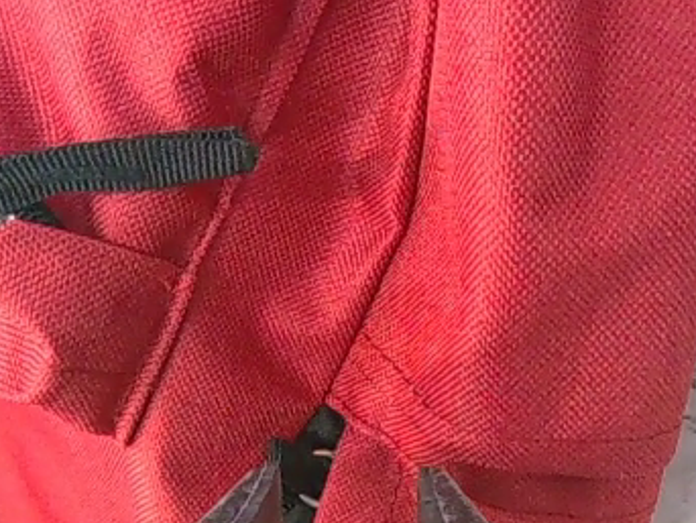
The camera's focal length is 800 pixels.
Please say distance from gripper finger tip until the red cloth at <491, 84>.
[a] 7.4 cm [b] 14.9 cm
a
